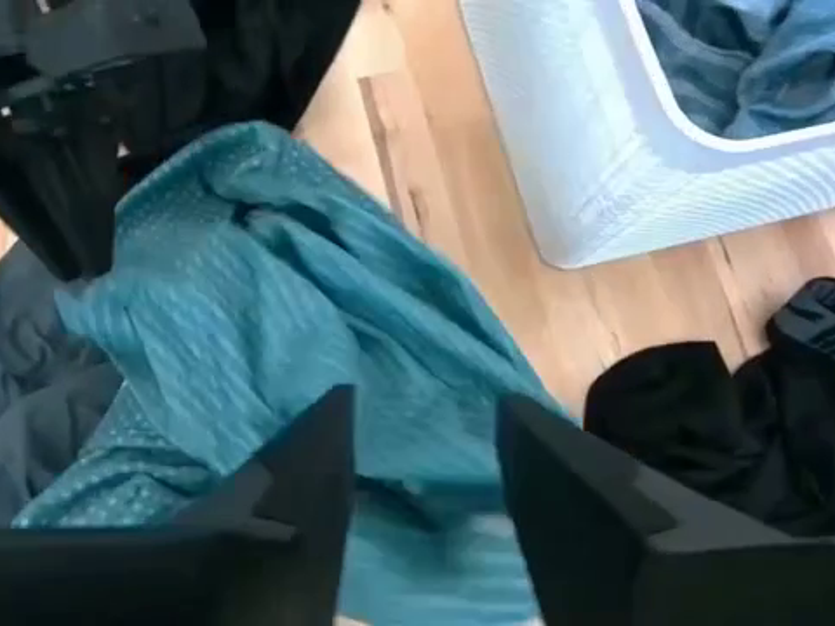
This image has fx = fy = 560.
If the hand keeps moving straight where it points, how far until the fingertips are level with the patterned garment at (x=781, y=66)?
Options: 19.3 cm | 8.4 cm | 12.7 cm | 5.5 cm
19.3 cm
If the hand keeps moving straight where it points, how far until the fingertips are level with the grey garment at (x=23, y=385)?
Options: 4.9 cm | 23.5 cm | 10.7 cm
23.5 cm
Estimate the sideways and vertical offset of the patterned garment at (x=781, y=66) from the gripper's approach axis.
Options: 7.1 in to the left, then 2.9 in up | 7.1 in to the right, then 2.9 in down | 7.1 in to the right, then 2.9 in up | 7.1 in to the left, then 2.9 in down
7.1 in to the right, then 2.9 in up
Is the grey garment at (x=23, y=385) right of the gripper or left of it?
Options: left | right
left
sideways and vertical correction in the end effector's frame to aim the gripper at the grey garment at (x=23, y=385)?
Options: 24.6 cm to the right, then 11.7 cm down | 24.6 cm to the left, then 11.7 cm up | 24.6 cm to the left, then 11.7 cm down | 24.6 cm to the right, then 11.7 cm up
24.6 cm to the left, then 11.7 cm down
